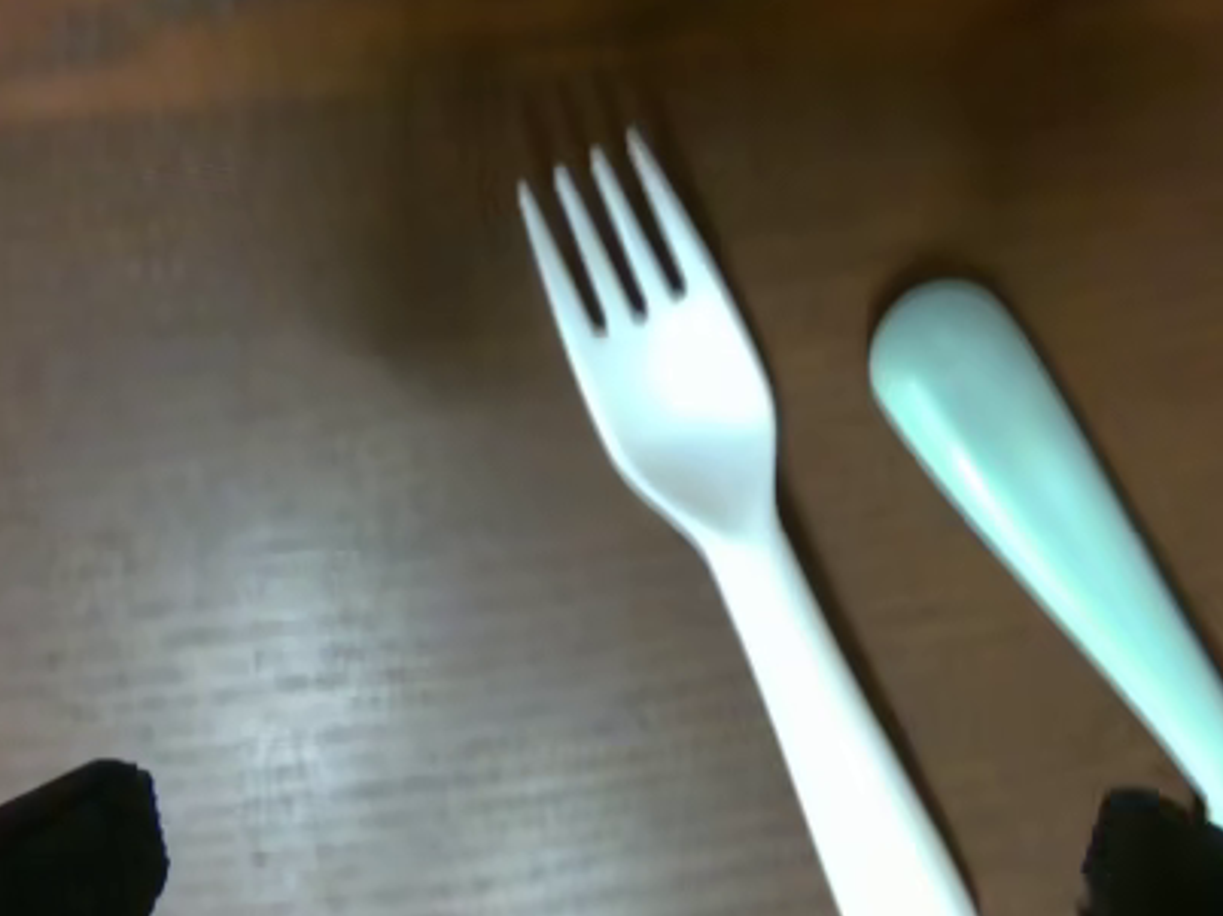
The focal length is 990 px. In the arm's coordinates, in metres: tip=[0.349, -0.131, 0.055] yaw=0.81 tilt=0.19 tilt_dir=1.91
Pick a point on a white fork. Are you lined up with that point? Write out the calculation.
White fork: at (722, 527)
Where the gripper would land: (580, 595)
Offset right in the image: about 0.022 m
Offset up in the image: about 0.011 m
Image right, in the arm's axes = (cos(yaw), sin(yaw)) = (cos(0.81), sin(0.81)) = (0.689, 0.724)
Image up, in the arm's axes = (-sin(yaw), cos(yaw)) = (-0.724, 0.689)
Move = offset right * image right + offset up * image up = 0.022 * (0.689, 0.724) + 0.011 * (-0.724, 0.689) = (0.007, 0.024) m
New position = tip + move = (0.349, -0.131) + (0.007, 0.024) = (0.356, -0.107) m
Length of the move = sqrt(0.007^2 + 0.024^2) = 0.025 m
Lined up (within 0.02 m)? 0.025 >= 0.02, so no
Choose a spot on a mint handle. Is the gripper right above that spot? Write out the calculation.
Mint handle: at (1081, 585)
Where the gripper would land: (580, 595)
Offset right in the image: about 0.083 m
Offset up in the image: about 0.001 m
Image right, in the arm's axes = (cos(yaw), sin(yaw)) = (cos(0.81), sin(0.81)) = (0.689, 0.724)
Image up, in the arm's axes = (-sin(yaw), cos(yaw)) = (-0.724, 0.689)
Move = offset right * image right + offset up * image up = 0.083 * (0.689, 0.724) + 0.001 * (-0.724, 0.689) = (0.056, 0.061) m
New position = tip + move = (0.349, -0.131) + (0.056, 0.061) = (0.405, -0.070) m
Length of the move = sqrt(0.056^2 + 0.061^2) = 0.083 m
Lined up (within 0.02 m)? 0.083 >= 0.02, so no
